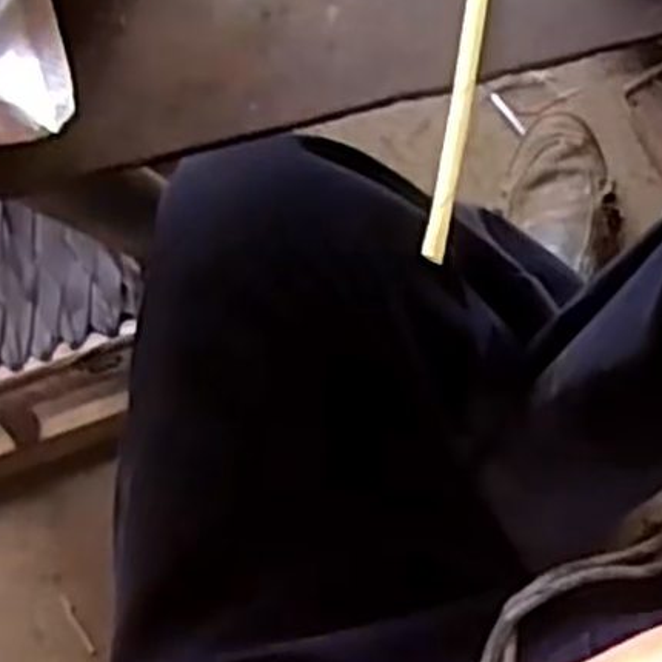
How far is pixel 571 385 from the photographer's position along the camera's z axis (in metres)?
0.649

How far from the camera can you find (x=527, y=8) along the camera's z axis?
32.0cm

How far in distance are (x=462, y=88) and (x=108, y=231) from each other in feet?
0.982

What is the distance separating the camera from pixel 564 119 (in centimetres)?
92.4

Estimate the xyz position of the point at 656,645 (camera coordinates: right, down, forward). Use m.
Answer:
(0.052, 0.050, 0.179)

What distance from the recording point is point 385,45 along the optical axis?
0.323 metres

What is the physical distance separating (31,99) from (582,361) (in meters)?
0.401

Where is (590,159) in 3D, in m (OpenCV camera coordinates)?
(0.211, -0.140, 0.915)

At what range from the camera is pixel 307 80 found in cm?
32.5

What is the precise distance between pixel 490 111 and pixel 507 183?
79 mm

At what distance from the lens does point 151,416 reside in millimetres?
473

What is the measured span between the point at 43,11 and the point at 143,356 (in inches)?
7.54

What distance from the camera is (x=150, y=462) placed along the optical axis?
46.3 cm

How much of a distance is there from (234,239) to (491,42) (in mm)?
188

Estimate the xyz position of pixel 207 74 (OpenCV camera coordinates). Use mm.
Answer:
(-35, -73, 327)

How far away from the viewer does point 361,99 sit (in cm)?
32.4

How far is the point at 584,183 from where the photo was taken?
35.94 inches
